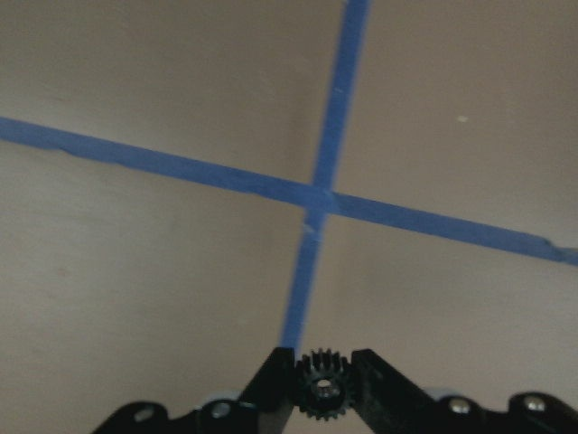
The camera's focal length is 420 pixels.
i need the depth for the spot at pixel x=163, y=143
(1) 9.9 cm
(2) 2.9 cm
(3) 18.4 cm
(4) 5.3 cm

(3) 18.4 cm

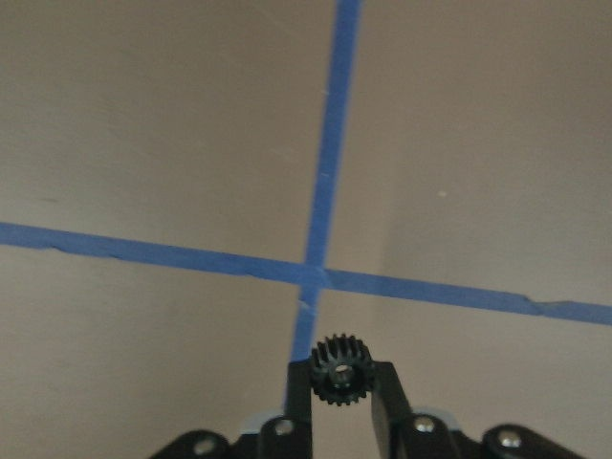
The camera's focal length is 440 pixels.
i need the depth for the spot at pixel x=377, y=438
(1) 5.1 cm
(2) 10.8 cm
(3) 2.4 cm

(2) 10.8 cm

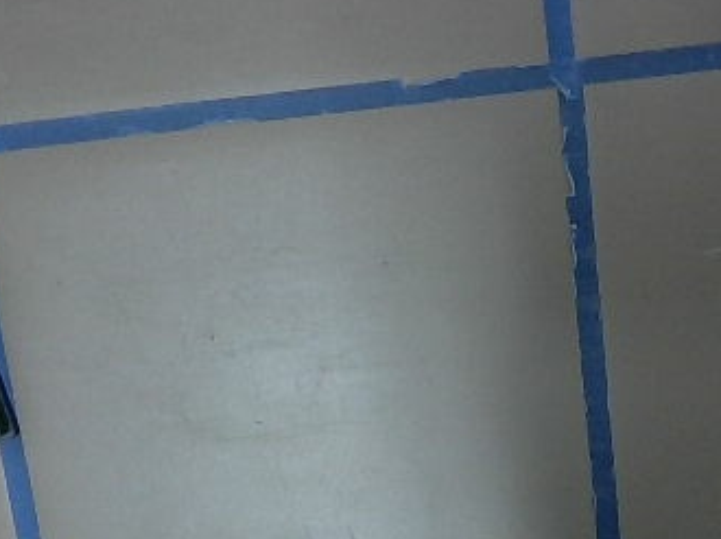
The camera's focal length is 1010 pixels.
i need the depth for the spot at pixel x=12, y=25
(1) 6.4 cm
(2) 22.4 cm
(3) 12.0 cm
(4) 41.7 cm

(4) 41.7 cm

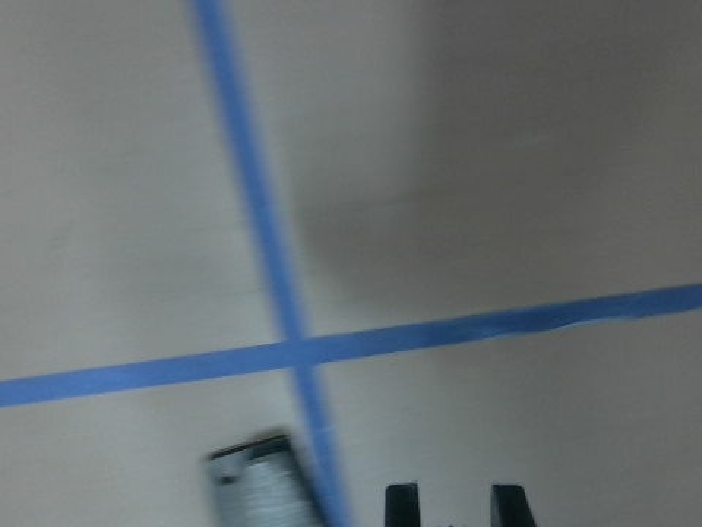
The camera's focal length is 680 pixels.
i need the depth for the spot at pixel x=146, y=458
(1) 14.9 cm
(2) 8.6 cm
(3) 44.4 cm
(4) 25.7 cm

(4) 25.7 cm

